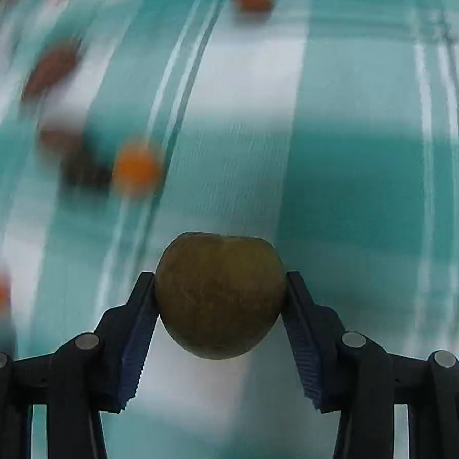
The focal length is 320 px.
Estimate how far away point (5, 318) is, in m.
0.21
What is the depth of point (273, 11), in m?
0.21
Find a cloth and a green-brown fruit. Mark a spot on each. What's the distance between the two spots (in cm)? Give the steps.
Cloth: at (418, 126), depth ≈ 14.4 cm
Green-brown fruit: at (220, 289), depth ≈ 9.4 cm
Offset in the image plane ≈ 12.6 cm
Depth offset = 14.4 - 9.4 = 5.0 cm
Distance = √(offset in the image plane² + depth offset²) = √(12.6² + 5.0²) = 13.6 cm
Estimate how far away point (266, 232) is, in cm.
16.0
